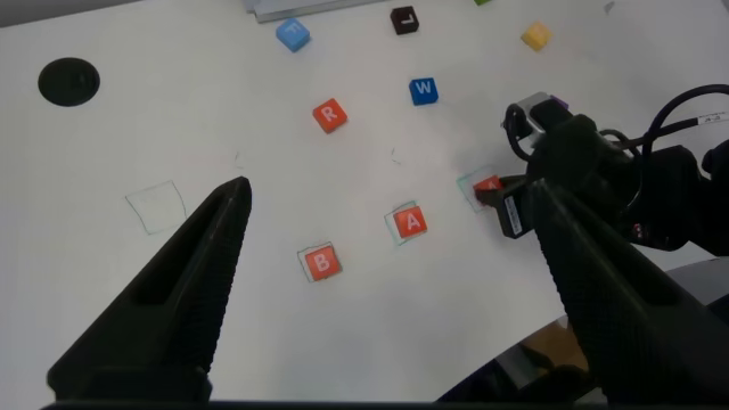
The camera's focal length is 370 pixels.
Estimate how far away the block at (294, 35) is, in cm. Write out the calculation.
Actual size ≈ 3.5 cm
Edge pixels: (282, 23), (303, 44)
Size in the image = √((303 − 282)² + (44 − 23)²) = 30 px
Distance = focal length × actual size ÷ size in the image = 370 × 3.5 ÷ 30 = 43.2 cm
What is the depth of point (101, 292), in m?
0.364
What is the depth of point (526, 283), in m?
0.456
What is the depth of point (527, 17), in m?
0.547
